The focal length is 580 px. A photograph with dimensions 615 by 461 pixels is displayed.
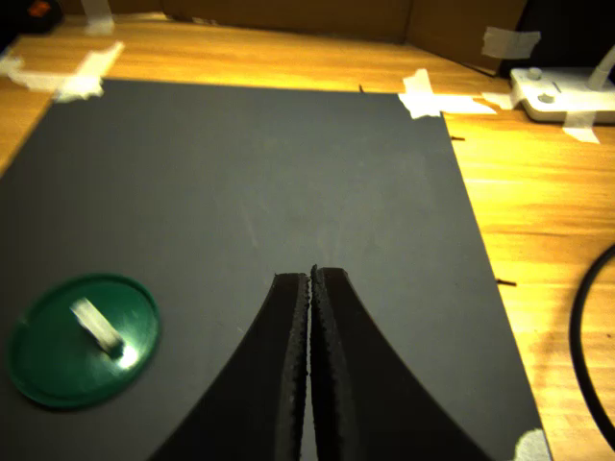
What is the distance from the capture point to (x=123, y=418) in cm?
30.5

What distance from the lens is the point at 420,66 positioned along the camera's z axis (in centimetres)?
50.8

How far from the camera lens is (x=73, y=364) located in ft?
1.048

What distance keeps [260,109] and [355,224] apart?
0.141m

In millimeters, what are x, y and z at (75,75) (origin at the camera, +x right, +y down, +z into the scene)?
(-202, -135, 510)

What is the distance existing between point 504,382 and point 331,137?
8.71 inches

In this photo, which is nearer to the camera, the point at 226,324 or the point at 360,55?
the point at 226,324

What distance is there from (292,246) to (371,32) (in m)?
0.261

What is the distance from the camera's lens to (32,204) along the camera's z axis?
407 mm

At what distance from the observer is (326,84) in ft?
1.623

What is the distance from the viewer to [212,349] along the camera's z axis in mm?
331

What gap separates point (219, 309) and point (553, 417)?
0.629 ft

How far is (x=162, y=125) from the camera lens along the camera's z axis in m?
0.461

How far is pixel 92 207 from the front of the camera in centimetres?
40.4

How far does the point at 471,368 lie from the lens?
0.323m

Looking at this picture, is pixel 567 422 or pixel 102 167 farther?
pixel 102 167

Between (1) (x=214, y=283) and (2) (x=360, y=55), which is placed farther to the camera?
(2) (x=360, y=55)

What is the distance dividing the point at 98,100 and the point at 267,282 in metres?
0.236

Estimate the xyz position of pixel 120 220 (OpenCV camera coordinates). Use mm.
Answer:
(-127, -8, 396)

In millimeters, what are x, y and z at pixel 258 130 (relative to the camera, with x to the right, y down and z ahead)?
(-40, -80, 456)

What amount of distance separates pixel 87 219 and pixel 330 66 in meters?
0.245
